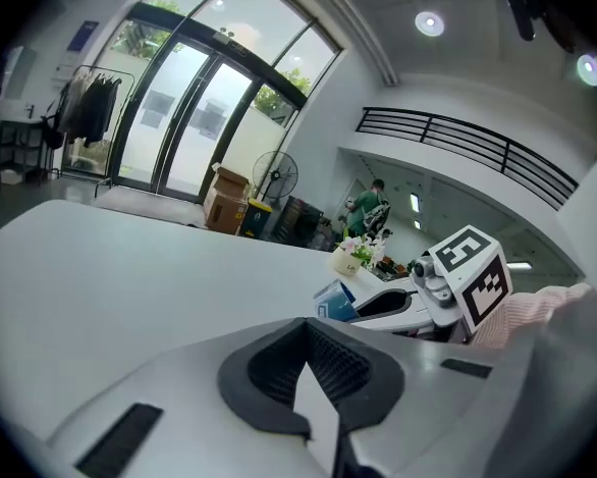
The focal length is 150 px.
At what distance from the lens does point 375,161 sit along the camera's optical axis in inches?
130.79

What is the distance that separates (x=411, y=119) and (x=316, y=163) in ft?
7.04

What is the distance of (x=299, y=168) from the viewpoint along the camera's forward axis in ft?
9.41

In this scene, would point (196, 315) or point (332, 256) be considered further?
point (332, 256)

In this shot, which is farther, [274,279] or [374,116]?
[374,116]

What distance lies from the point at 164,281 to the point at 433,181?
3.88 meters

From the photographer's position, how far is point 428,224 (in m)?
4.27

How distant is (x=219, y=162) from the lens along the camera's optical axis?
2.24 metres

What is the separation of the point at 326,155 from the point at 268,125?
1.33m

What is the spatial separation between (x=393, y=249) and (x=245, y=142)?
5705 millimetres

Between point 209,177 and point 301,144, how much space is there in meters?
1.73

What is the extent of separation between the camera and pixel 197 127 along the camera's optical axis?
180.0 cm

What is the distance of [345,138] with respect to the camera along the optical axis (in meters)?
2.96

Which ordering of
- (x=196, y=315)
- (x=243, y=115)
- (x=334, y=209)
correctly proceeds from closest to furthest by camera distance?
(x=196, y=315), (x=243, y=115), (x=334, y=209)

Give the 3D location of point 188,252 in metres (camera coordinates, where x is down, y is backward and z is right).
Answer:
(0.025, -0.273, -0.220)

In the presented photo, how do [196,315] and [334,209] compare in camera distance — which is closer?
[196,315]

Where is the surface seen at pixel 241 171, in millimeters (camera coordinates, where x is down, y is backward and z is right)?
(-1203, -2559, -1010)

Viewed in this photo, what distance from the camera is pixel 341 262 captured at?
0.55 meters

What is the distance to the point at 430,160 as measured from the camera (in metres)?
1.81

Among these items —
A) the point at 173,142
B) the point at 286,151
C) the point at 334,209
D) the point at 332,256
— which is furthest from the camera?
the point at 334,209

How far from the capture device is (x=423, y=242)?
4.51 meters

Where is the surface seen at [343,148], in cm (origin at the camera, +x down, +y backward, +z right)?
(-197.6, -300.0, 96.7)

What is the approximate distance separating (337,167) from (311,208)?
1524 millimetres
